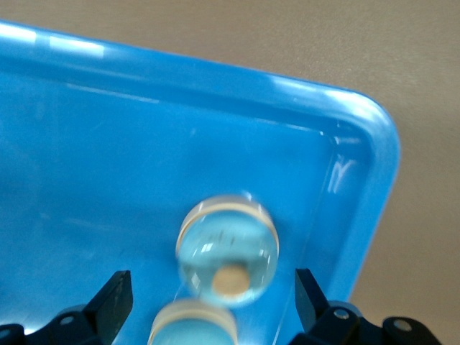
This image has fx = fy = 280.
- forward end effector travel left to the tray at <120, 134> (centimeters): 1
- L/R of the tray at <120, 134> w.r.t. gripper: left
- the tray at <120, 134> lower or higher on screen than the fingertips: higher
